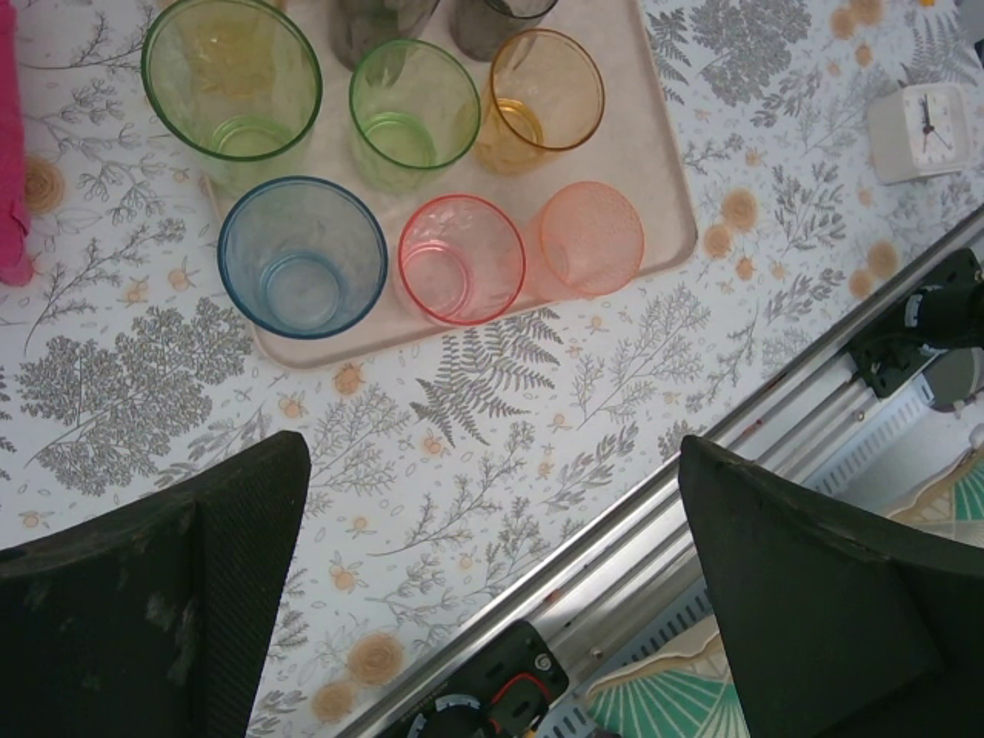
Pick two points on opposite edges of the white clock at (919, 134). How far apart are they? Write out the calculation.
True span ~ 8.9 cm
Edges: (910, 86), (927, 175)
Span in pixels = sqrt((927 - 910)**2 + (175 - 86)**2) = 91 px
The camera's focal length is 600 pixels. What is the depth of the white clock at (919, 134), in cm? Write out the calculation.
Depth = focal length * true span / span in pixels = 600 * 8.9 / 91 = 58.7 cm
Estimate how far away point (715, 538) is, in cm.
12.3
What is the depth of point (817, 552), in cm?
8.5
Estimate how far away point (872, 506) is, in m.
0.60
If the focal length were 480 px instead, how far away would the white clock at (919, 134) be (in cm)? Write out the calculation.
Depth = focal length * true span / span in pixels = 480 * 8.9 / 91 = 46.9 cm
